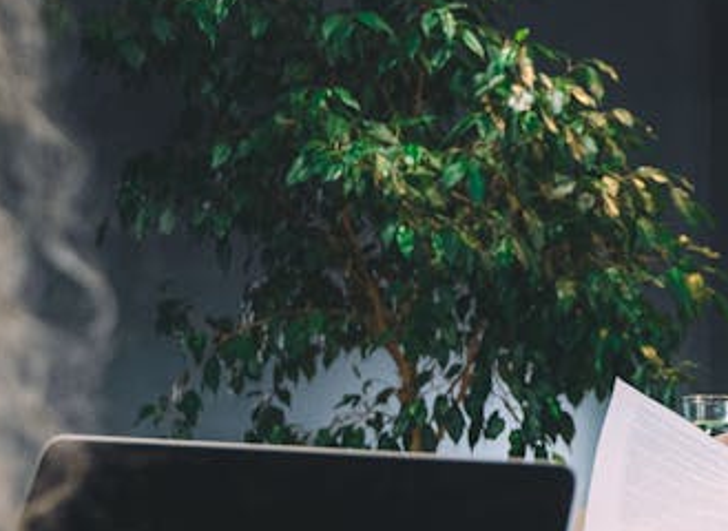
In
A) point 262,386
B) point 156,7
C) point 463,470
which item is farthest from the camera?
point 262,386

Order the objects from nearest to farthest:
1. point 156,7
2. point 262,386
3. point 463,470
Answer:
point 463,470 → point 156,7 → point 262,386

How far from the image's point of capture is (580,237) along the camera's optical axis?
3120mm

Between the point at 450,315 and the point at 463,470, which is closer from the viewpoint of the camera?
the point at 463,470

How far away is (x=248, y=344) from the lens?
301cm

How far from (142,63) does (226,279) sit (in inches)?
29.3

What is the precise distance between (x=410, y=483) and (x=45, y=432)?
87.2 inches

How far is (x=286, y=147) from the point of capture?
9.51 ft

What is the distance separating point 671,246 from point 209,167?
3.53 ft

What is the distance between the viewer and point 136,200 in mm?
3042

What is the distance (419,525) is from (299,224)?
2315 millimetres

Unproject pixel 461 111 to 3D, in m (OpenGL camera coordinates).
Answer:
(0.25, 0.39, -3.62)

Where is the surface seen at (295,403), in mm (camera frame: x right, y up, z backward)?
(-179, -365, -3707)

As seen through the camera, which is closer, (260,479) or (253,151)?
(260,479)

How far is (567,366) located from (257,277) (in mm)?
837

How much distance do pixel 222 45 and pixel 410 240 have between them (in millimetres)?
598

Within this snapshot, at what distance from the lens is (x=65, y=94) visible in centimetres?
324

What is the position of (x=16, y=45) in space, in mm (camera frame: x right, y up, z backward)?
(-687, 436, -2875)

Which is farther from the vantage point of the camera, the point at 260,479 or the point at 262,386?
the point at 262,386

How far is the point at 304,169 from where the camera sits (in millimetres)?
2766

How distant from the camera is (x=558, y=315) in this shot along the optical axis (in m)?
3.06

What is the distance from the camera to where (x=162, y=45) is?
116 inches

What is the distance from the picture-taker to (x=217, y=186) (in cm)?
307
